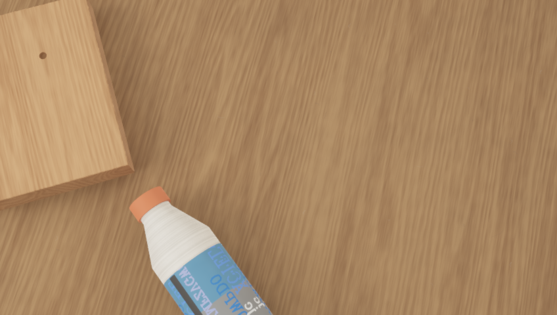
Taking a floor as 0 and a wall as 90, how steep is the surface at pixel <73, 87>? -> about 0 degrees
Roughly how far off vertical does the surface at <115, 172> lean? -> about 0 degrees
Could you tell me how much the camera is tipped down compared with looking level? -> about 76 degrees
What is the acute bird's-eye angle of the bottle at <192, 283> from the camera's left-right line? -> about 53 degrees
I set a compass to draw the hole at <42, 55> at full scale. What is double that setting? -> about 0.6 centimeters
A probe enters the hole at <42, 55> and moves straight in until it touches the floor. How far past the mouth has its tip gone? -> about 0.4 centimeters
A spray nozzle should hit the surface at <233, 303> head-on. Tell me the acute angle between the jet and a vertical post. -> about 18 degrees
